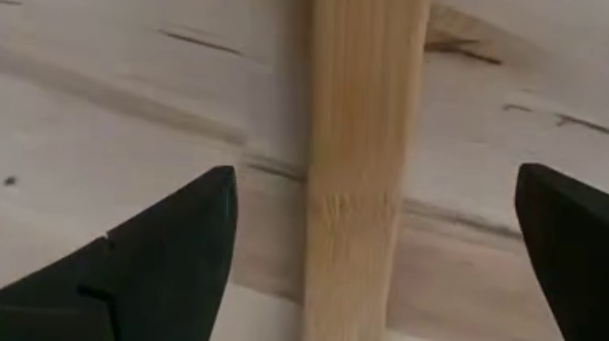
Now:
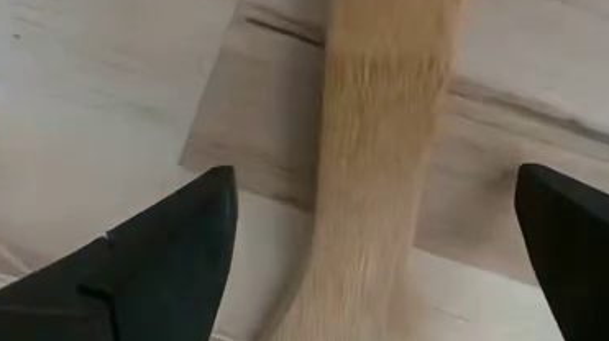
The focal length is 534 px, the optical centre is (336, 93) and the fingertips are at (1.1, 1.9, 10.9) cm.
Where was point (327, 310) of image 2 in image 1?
out of view
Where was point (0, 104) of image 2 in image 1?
[62, 229]
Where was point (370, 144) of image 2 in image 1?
[344, 256]
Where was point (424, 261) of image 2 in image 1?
[396, 339]
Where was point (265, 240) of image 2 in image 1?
[268, 326]
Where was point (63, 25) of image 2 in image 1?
[111, 173]
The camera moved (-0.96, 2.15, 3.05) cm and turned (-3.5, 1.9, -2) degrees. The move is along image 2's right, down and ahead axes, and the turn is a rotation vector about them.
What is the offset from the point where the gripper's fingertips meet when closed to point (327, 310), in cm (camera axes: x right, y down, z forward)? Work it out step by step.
Match in image 1: out of view, so can't triangulate
Estimated depth ≈ 12.1 cm
Right of the camera = (x - centre x) * depth / focal length = (327 - 336) * 12.1 / 534 = -0.2 cm
Down from the camera = (y - centre y) * depth / focal length = (310 - 93) * 12.1 / 534 = 4.9 cm
Offset = (right, down, depth) - fingertips = (-0.2, 4.9, 12.1) - (1.1, 1.9, 10.9) = (-1.3, 3.0, 1.2) cm
Would closing now pinch that exact spot? no
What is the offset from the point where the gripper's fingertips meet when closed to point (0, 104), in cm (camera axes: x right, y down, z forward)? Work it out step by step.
Match in image 1: (62, 229)
Lens distortion: small
Corrected for the turn = (62, 229) rotated by (3.5, -1.9, 2) degrees = (39, 187)
Disparity in y = 187 - 104 = 83 px
Pixels from centre = 187 - 93 = 94 px
Depth = (focal length * move down - pixels from centre * move ahead) / disparity = (534 * 2.15 - 94 * 3.05) / 83 = (1148.1 - 286.7) / 83 = 861.4 / 83 = 10.4 cm
Right of the camera = (x - centre x) * depth / focal length = (0 - 336) * 10.4 / 534 = -6.5 cm
Down from the camera = (y - centre y) * depth / focal length = (104 - 93) * 10.4 / 534 = 0.2 cm
Offset = (right, down, depth) - fingertips = (-6.5, 0.2, 10.4) - (1.1, 1.9, 10.9) = (-7.6, -1.7, -0.5) cm
Would closing now pinch that exact spot? no
